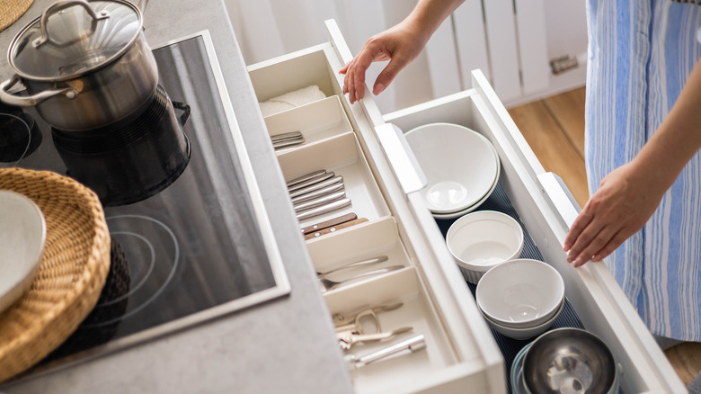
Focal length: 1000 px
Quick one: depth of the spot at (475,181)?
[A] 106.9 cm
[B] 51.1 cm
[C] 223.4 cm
[C]
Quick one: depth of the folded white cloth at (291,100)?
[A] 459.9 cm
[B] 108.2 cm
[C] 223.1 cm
[C]
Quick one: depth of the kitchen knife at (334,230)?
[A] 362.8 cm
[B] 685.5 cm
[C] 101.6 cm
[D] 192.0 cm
[D]
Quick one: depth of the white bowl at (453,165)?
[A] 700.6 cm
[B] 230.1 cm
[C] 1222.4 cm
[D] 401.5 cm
[B]
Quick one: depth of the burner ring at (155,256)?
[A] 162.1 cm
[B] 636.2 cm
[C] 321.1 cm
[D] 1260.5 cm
[A]
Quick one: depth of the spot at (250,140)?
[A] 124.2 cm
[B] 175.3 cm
[B]
